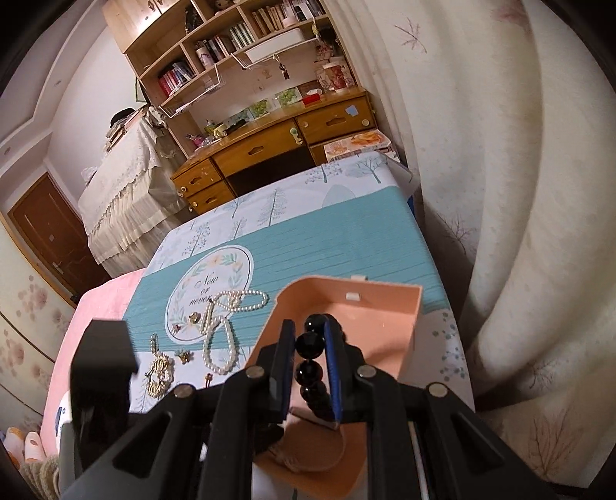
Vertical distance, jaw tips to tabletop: 101mm.
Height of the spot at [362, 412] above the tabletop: 134mm.
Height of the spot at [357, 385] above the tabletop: 131mm.
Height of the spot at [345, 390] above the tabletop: 136mm.
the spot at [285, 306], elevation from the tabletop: 38mm.
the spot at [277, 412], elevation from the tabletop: 144mm.
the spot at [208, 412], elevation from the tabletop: 153mm.
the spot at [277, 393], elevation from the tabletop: 143mm.
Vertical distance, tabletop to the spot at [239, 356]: 0mm.
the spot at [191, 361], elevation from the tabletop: 0mm.
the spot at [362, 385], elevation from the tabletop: 132mm.
